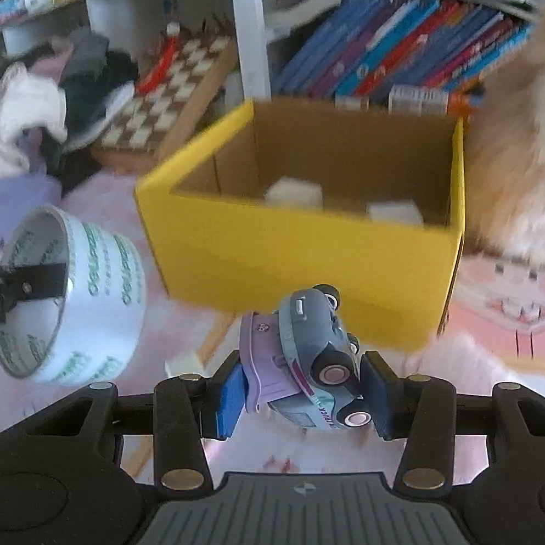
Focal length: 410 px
- the toy car real width: 35 millimetres
- depth order the toy car vs the chessboard - farther: the chessboard
